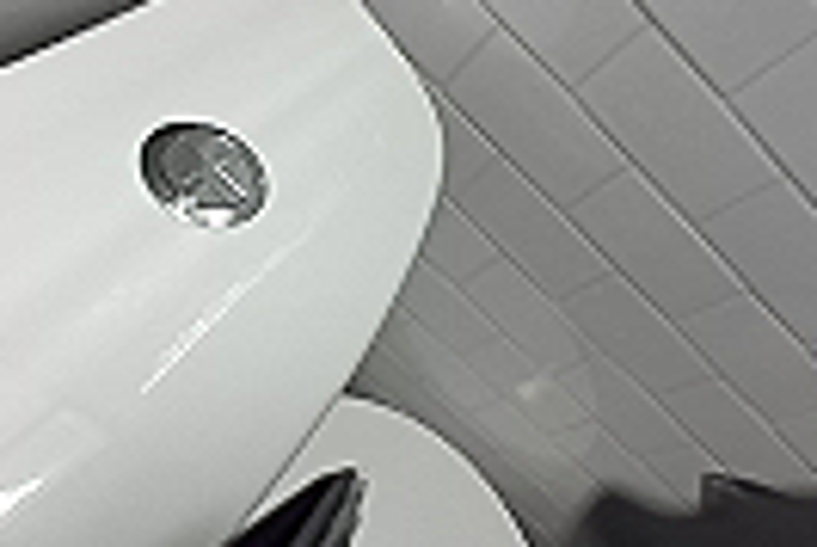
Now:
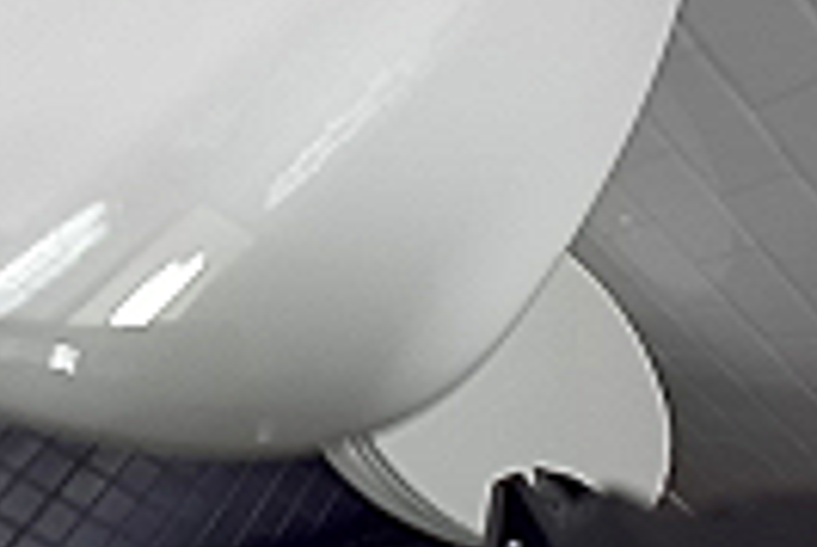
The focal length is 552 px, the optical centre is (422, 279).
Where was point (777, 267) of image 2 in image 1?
[615, 437]
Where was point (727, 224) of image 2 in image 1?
[566, 400]
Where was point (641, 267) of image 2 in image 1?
[505, 441]
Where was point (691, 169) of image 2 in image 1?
[524, 353]
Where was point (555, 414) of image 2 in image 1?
out of view
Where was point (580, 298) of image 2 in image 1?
[449, 475]
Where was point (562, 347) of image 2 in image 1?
[431, 529]
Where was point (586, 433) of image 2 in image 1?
out of view
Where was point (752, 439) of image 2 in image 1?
out of view
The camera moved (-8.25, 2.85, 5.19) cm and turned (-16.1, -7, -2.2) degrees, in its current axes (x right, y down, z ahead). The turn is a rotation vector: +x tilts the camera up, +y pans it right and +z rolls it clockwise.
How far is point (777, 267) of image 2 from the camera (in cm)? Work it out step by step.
Same point in image 1: (615, 437)
Lens distortion: small
Without the rotation = (615, 437) rotated by (16.1, 7, 2.2) degrees = (681, 290)
Parallax in x = 681 - 777 = -96 px
Pixels from centre = 681 - 422 = 259 px
Depth = (focal length * move right - pixels from centre * move ahead) / parallax = (552 * (-8.25) - 259 * 5.19) / (-96) = (-4554 - 1344.21) / (-96) = -5898.21 / (-96) = 61.4 cm
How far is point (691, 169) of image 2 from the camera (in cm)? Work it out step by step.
Same point in image 1: (524, 353)
Lens distortion: small
Without the rotation = (524, 353) rotated by (16.1, 7, 2.2) degrees = (596, 202)
Parallax in x = 596 - 691 = -95 px
Pixels from centre = 596 - 422 = 174 px
Depth = (focal length * move right - pixels from centre * move ahead) / parallax = (552 * (-8.25) - 174 * 5.19) / (-95) = (-4554 - 903.06) / (-95) = -5457.06 / (-95) = 57.4 cm
